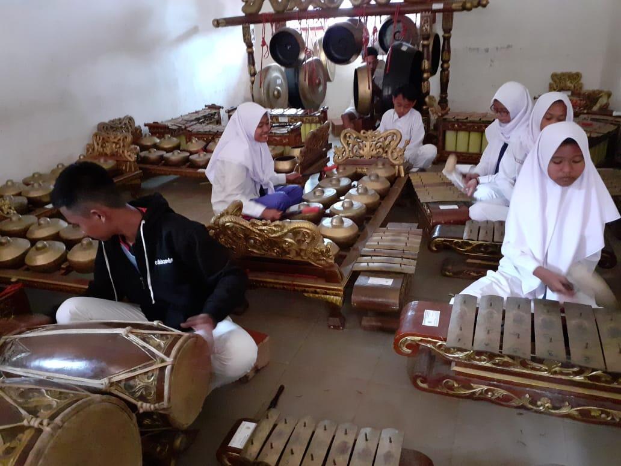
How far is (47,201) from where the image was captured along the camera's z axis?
11.5ft

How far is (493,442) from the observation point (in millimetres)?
1679

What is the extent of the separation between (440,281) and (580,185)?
105 cm

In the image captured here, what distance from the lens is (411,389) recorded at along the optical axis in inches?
76.8

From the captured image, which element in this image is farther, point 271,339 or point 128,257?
point 271,339

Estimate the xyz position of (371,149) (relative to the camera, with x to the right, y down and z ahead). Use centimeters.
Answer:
(51, -69, 381)

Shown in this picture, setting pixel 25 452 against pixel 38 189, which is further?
pixel 38 189

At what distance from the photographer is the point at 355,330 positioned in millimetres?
2354

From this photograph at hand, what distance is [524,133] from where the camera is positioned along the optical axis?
10.4 feet

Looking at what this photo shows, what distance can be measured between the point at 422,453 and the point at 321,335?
36.0 inches

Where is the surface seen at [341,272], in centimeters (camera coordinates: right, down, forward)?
(16, 20, 232)

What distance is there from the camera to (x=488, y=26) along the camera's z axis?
6.34 m

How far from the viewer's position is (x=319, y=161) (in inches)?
179

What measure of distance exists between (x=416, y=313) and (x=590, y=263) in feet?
2.84

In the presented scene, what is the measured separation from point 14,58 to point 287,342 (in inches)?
144

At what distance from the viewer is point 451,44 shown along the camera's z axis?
6645 mm

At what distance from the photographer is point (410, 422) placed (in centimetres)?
179

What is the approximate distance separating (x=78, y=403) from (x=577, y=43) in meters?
6.86

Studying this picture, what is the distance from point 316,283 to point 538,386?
105 cm

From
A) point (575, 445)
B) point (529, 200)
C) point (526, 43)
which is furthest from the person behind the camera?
point (526, 43)

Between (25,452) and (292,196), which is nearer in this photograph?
(25,452)

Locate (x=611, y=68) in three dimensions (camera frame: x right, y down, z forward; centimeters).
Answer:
(356, -194, 542)

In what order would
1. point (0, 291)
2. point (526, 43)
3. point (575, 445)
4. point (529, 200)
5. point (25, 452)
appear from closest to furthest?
point (25, 452)
point (575, 445)
point (529, 200)
point (0, 291)
point (526, 43)
